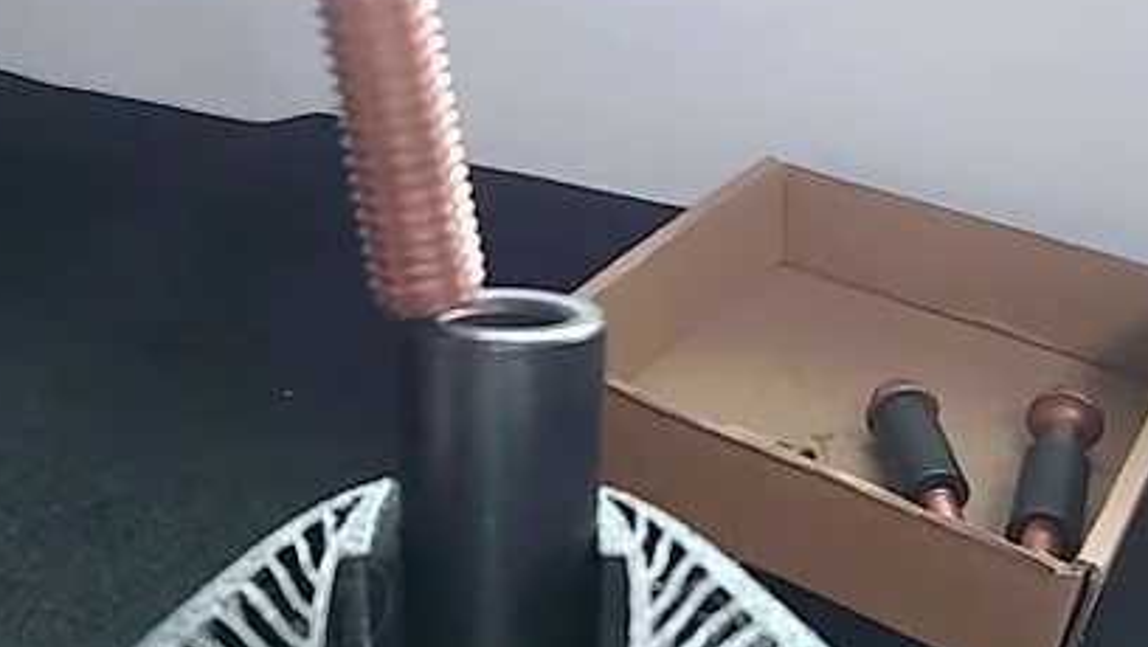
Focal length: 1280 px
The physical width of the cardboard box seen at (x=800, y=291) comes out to 16.0 cm.
